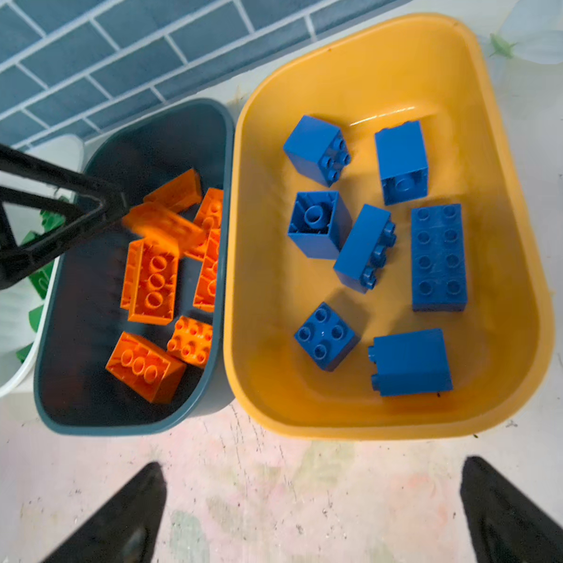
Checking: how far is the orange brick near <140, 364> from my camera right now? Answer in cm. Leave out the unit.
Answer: 26.6
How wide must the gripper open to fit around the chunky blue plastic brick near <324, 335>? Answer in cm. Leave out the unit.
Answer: 3.4
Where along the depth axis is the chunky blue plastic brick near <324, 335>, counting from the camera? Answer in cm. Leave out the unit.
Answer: 21.4
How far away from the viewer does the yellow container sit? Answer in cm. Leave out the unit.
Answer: 23.7
